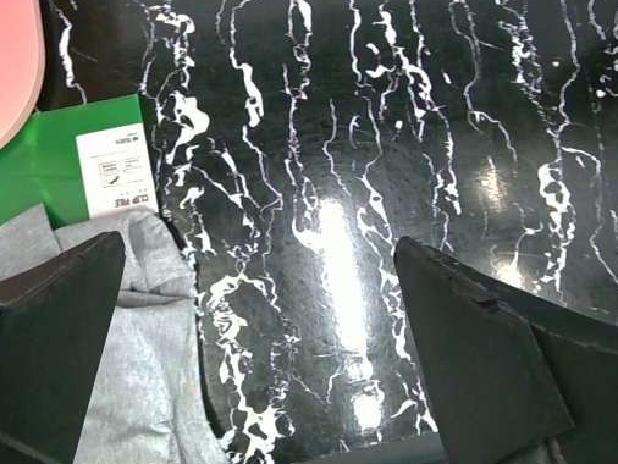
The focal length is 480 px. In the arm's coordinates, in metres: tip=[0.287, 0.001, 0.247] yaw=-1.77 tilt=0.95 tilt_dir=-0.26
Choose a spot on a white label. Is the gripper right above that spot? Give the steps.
White label: at (112, 154)
Going straight down, the gripper lands at: (235, 230)
Gap right in the image ≈ -0.095 m
Gap up in the image ≈ 0.056 m
Image right, in the arm's axes = (cos(yaw), sin(yaw)) = (cos(-1.77), sin(-1.77)) = (-0.198, -0.980)
Image up, in the arm's axes = (-sin(yaw), cos(yaw)) = (0.980, -0.198)
Move = gap right · image right + gap up · image up = -0.095 · (-0.198, -0.980) + 0.056 · (0.980, -0.198) = (0.074, 0.082) m
New position = tip + move = (0.287, 0.001) + (0.074, 0.082) = (0.361, 0.083) m
Distance to move = √(0.074² + 0.082²) = 0.110 m
Lined up (within 0.02 m)? 0.110 ≥ 0.02, so no
